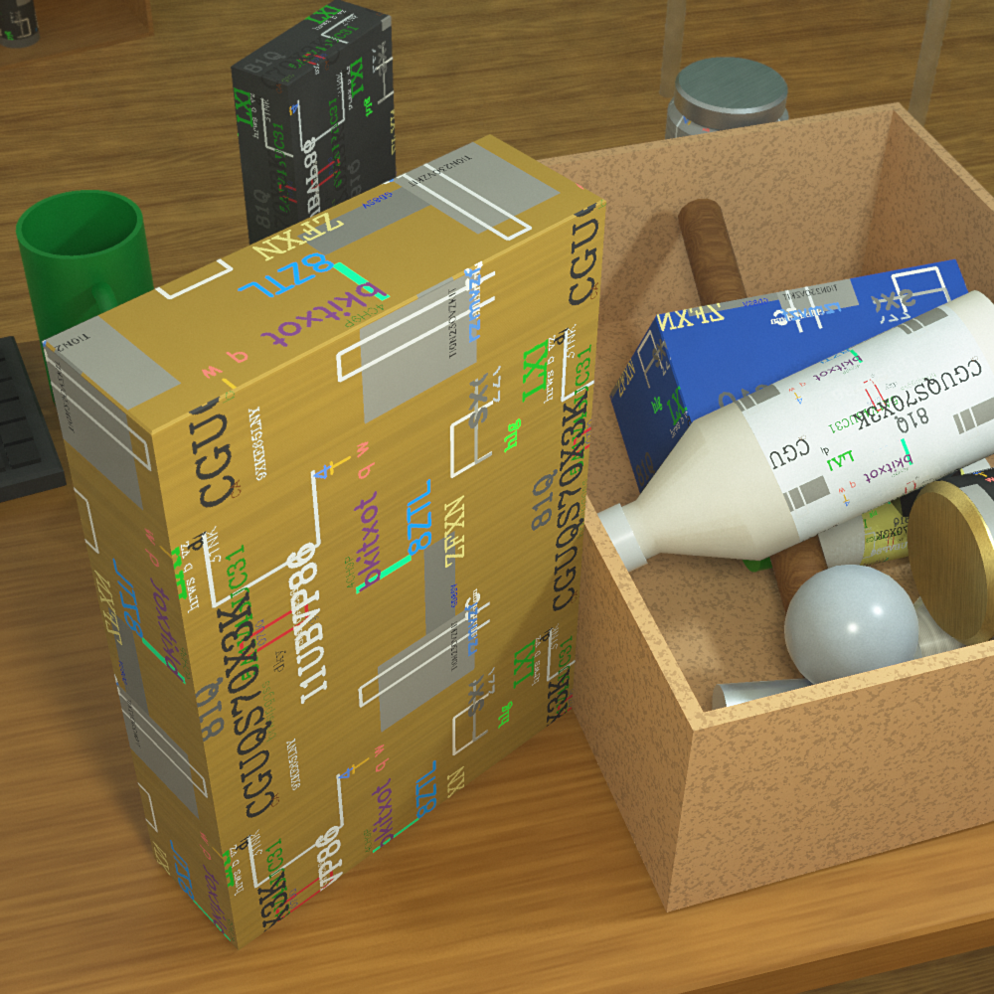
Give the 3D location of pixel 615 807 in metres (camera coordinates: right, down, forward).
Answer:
(0.053, 0.139, 0.739)

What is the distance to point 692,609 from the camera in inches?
32.36

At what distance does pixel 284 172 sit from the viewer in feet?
2.87

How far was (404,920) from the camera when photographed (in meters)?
0.69

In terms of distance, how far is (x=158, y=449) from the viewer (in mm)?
495

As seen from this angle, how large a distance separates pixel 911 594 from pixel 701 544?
16.5 cm

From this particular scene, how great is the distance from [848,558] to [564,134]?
5.778 feet

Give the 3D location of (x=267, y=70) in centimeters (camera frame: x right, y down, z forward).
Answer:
(-11.8, -21.9, 84.5)

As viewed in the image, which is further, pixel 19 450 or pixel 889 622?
pixel 19 450

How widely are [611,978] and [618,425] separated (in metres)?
0.35

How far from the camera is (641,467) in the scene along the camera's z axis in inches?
34.33

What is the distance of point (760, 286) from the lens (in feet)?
3.33

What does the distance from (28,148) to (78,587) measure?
175.5cm

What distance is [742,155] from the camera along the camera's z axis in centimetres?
94.5

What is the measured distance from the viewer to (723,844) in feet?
2.21

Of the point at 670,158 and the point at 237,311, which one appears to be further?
the point at 670,158

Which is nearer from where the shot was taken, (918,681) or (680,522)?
(918,681)

